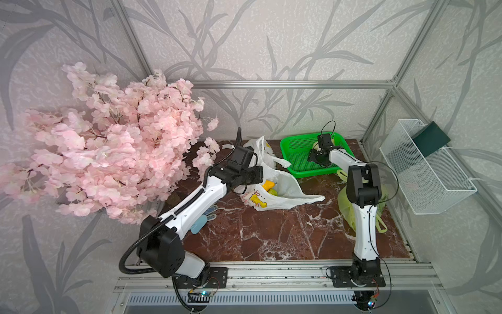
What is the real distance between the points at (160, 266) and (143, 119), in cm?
39.6
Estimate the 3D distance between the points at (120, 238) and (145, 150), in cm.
46.3
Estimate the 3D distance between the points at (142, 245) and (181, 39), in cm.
80.6
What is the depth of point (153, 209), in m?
0.608
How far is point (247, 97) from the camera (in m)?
1.043
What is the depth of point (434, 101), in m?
0.773
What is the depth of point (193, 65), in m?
0.907
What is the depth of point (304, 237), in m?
0.853
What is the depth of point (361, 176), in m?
0.672
